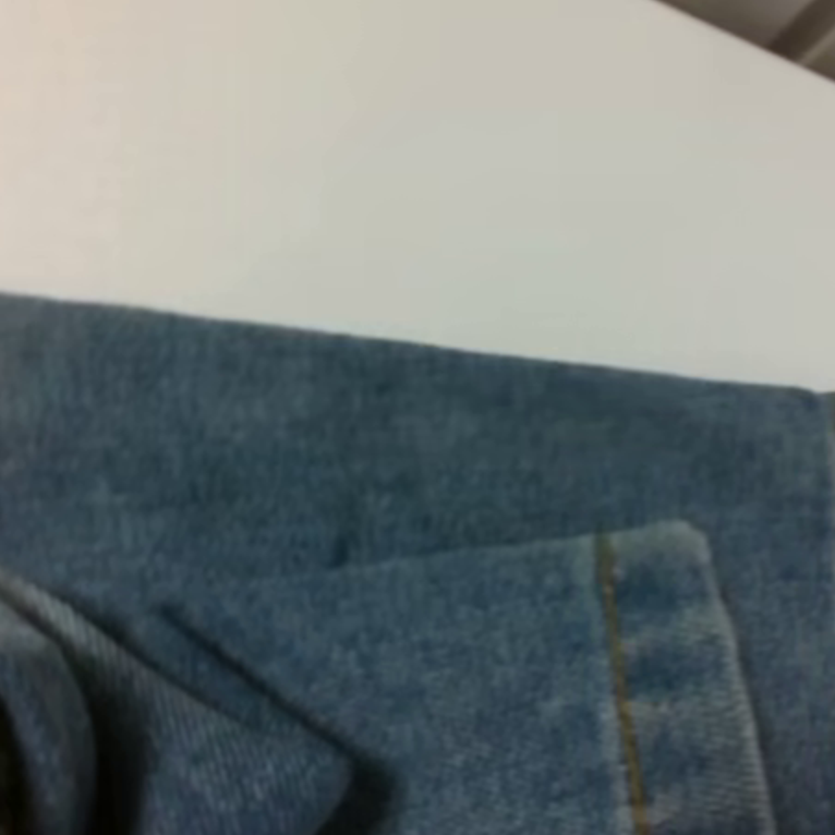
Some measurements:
The gathered denim seen at (311,603) is positioned to the gripper's left.
Looking through the camera, the gathered denim seen at (311,603) is about 136 mm away.
